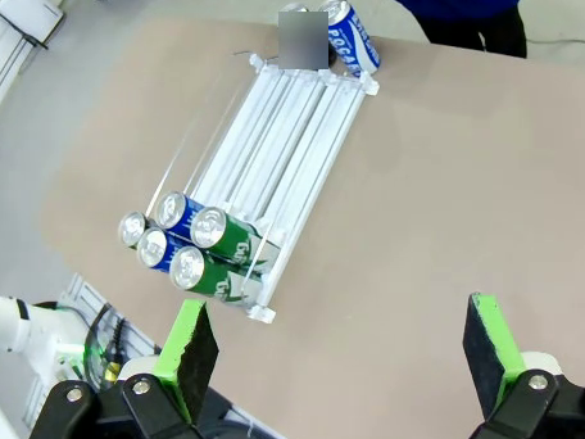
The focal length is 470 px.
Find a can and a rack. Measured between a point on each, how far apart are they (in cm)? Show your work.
Can: at (350, 40), depth ≈ 64.6 cm
Rack: at (264, 171), depth ≈ 70.6 cm
Gap across the image ≈ 22.7 cm
Depth gap = 70.6 − 64.6 = 6.0 cm
Total distance = √(gap across the image² + depth gap²) = √(22.7² + 6.0²) = 23.5 cm
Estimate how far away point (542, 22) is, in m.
1.658
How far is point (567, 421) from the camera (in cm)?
8.2
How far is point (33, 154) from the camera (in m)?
2.573
